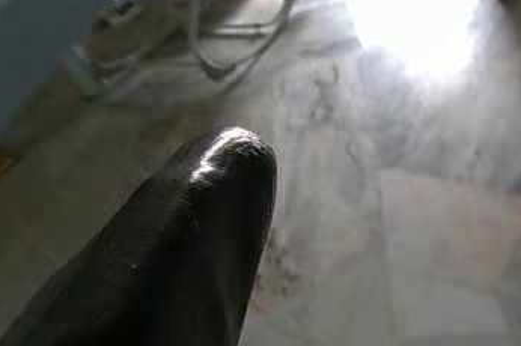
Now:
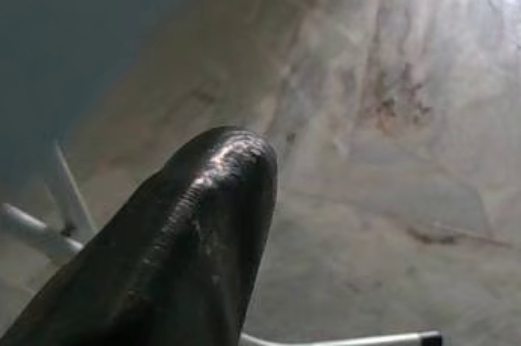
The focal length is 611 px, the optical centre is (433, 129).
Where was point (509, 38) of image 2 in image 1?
[370, 186]
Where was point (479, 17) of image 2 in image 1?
[339, 169]
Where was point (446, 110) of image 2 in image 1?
[313, 274]
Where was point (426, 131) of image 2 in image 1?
[295, 301]
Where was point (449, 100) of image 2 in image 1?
[315, 262]
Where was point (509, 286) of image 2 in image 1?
out of view
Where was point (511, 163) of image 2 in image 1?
[381, 322]
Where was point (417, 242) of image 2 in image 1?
out of view
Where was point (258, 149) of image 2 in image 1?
on the gripper
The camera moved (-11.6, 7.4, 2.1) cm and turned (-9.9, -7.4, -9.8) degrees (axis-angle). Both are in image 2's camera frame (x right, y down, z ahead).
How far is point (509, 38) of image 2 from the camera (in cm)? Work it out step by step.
Match in image 1: (370, 186)
Lens distortion: small
Corrected for the turn = (370, 186) rotated by (9.9, 7.4, 9.8) degrees = (449, 76)
Parallax in x = 449 - 509 = -60 px
Pixels from centre = 449 - 433 = 16 px
Depth = (focal length * move right - pixels from centre * move ahead) / parallax = (611 * (-11.6) - 16 * 2.1) / (-60) = (-7087.6 - 33.6) / (-60) = -7121.2 / (-60) = 118.7 cm
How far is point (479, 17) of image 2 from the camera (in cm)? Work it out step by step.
Match in image 1: (339, 169)
Lens distortion: small
Corrected for the turn = (339, 169) rotated by (9.9, 7.4, 9.8) degrees = (422, 54)
Parallax in x = 422 - 479 = -57 px
Pixels from centre = 422 - 433 = -11 px
Depth = (focal length * move right - pixels from centre * move ahead) / parallax = (611 * (-11.6) - (-11) * 2.1) / (-57) = (-7087.6 - (-23.1)) / (-57) = -7064.5 / (-57) = 123.9 cm
